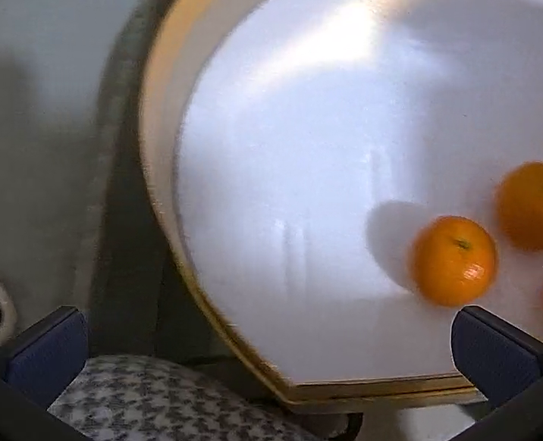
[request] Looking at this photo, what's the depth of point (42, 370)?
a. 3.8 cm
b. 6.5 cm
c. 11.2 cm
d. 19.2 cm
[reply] c
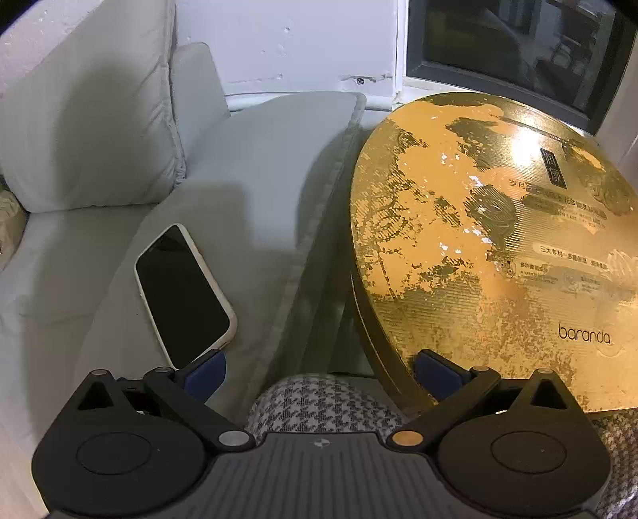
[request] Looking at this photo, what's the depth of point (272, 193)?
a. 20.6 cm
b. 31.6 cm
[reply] b
